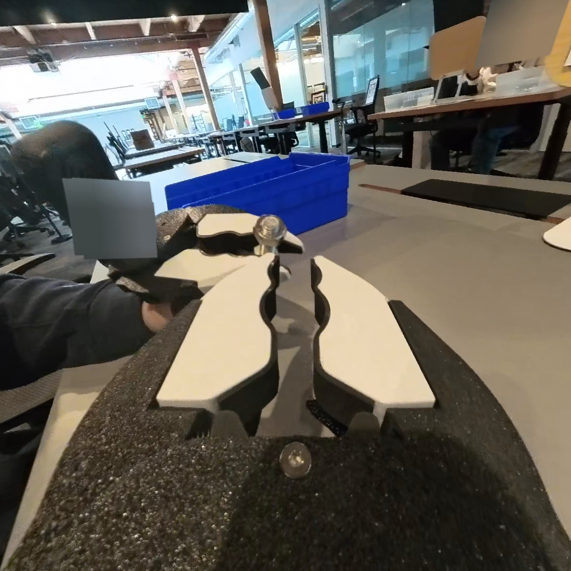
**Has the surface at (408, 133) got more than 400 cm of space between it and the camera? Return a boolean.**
false

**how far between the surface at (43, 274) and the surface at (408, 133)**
347.9 cm

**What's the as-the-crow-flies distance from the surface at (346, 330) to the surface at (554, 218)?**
44.4 cm

